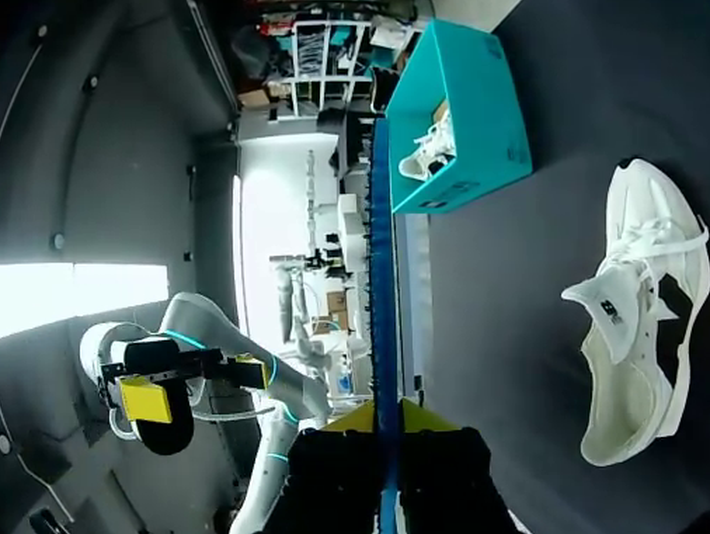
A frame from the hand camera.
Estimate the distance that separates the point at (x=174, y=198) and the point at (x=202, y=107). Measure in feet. roughly 4.9ft
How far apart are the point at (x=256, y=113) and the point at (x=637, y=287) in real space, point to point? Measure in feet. roughly 18.8ft
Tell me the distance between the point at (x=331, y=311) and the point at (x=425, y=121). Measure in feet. roughly 13.5ft
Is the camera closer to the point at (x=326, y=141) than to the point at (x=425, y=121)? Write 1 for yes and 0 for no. 0
